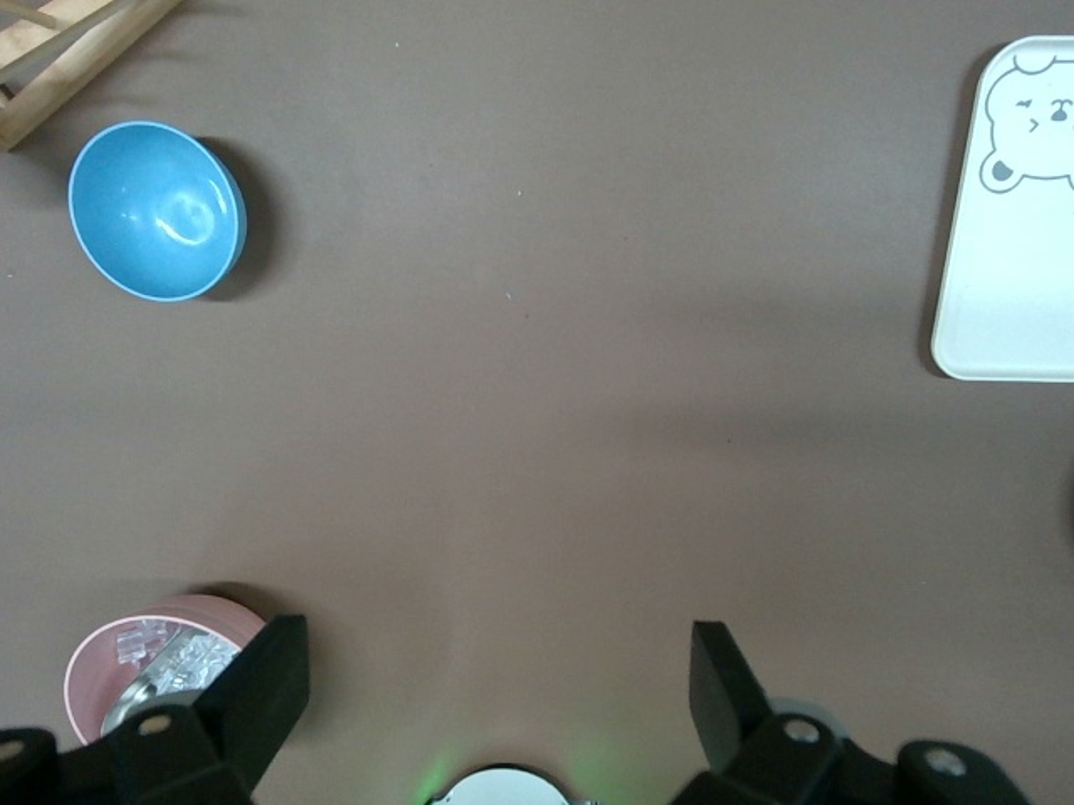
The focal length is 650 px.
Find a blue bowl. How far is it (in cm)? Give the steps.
Position in the image: (158, 210)
Opposite edges: (98, 267), (211, 154)
Apparent size = sqrt((211 - 98)^2 + (267 - 154)^2) = 160 px
Real size ≈ 13.2 cm
Depth = focal length * real size / apparent size = 650 * 13.2 / 160 = 53.6 cm
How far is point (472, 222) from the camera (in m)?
0.55
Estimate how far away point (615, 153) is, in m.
0.54
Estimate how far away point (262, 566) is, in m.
0.65
